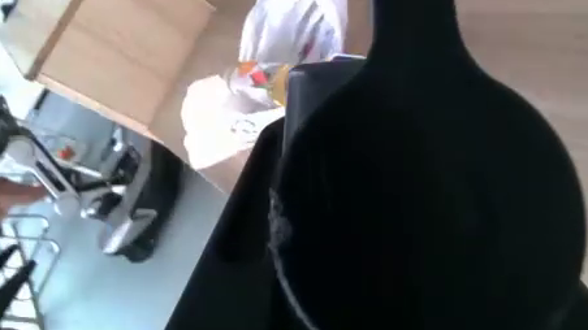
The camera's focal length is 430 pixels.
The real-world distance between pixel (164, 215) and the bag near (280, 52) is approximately 1.65 metres.
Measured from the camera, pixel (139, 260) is 2.22 metres away.
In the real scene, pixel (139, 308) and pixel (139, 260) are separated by 0.24 metres, point to point.
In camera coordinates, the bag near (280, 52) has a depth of 0.74 metres.
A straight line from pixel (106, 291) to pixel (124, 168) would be 0.70 metres long.
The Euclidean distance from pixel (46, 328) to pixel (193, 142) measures 2.66 metres.
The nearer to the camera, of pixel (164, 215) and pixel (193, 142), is pixel (193, 142).
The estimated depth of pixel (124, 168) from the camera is 2.31 metres.
